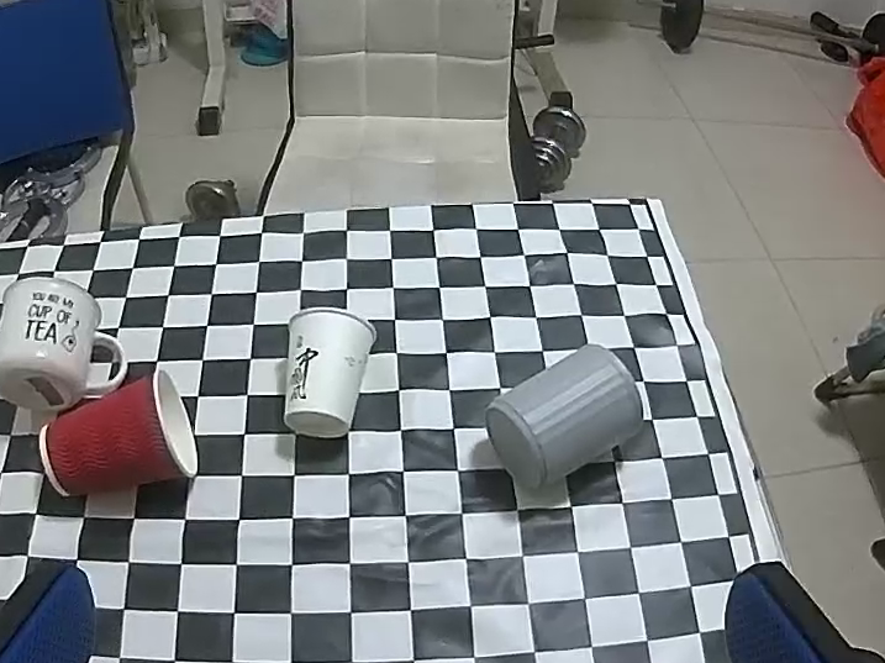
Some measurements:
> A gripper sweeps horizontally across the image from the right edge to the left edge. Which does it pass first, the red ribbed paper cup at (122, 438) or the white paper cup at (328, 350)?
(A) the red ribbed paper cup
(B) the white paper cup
B
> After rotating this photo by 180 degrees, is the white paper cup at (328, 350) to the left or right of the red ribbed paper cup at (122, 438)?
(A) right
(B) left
B
